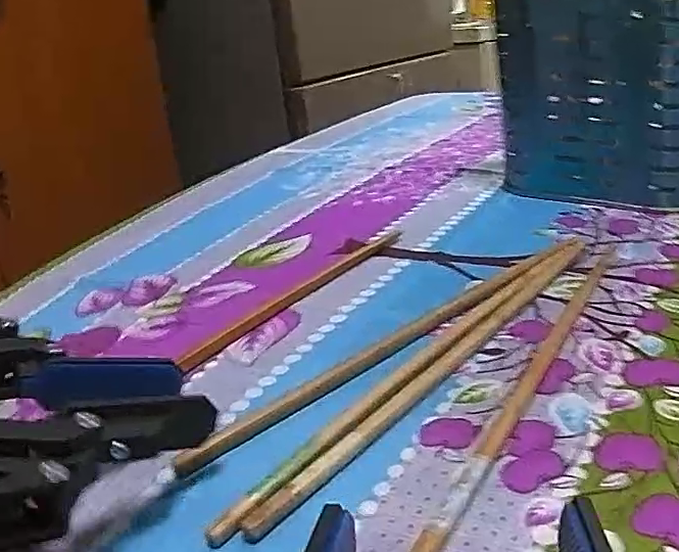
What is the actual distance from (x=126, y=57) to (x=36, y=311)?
0.758 m

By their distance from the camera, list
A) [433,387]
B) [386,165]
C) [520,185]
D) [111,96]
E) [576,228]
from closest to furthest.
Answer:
1. [433,387]
2. [576,228]
3. [520,185]
4. [386,165]
5. [111,96]

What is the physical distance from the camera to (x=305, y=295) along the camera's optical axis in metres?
0.329

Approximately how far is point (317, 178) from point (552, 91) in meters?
0.232

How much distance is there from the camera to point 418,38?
129.1 cm

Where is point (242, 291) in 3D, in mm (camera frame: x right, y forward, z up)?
(-55, 351, -8)

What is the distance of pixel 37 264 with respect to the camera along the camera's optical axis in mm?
920

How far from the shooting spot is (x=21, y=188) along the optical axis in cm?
88.4

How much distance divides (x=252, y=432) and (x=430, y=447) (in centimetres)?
6.8

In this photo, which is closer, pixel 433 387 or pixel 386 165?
pixel 433 387

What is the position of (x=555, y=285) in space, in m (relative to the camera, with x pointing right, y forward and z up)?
(0.104, 0.291, -0.003)

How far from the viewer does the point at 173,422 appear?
189 mm

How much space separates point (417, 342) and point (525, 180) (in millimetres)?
199

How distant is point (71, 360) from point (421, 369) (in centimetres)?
13.3

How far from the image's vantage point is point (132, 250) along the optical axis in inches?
18.32

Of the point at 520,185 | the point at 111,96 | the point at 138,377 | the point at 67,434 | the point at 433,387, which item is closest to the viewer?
the point at 67,434

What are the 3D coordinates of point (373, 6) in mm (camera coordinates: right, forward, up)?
(46, 1150, 528)

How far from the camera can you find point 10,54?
82.9 centimetres

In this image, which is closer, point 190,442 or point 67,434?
point 67,434

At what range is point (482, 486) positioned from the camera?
181 mm

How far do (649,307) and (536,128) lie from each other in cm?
17.6

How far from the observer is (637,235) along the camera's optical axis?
33.2cm

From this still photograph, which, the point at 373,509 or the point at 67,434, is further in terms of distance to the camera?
the point at 373,509
